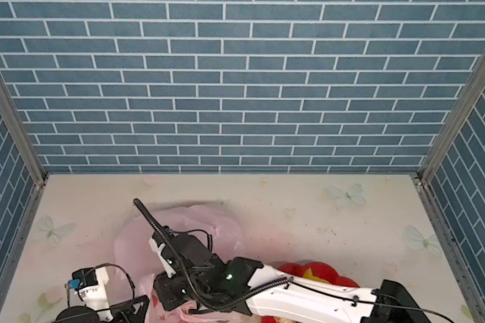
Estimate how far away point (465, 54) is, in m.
0.980
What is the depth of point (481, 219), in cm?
102.5
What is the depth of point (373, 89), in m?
1.051
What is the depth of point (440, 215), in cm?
120.4
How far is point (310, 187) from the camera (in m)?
1.217
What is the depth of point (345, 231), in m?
1.118
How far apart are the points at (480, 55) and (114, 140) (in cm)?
97.1
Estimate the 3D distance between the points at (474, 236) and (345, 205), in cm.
33.0
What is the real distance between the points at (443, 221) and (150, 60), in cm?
93.7
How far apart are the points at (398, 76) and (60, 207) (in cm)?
97.0
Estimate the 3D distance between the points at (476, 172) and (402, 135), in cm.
22.2
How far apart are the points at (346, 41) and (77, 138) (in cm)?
76.3
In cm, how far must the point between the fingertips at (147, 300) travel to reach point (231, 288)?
19.0
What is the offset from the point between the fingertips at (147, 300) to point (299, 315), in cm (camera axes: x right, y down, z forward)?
24.0, -1.7, -17.4
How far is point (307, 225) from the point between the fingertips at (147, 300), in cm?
54.6
